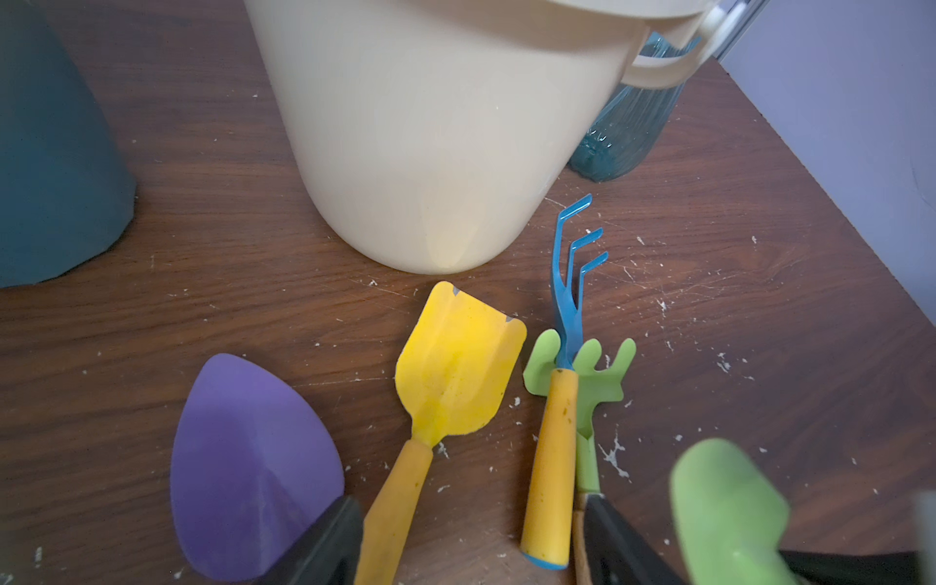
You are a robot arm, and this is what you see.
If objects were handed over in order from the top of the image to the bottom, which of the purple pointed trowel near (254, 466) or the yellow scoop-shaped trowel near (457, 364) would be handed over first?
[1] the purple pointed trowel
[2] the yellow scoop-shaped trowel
2
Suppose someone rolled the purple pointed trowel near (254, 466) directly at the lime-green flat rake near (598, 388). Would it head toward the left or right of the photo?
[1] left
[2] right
2
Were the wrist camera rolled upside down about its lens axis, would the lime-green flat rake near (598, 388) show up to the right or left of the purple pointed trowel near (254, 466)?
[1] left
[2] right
1
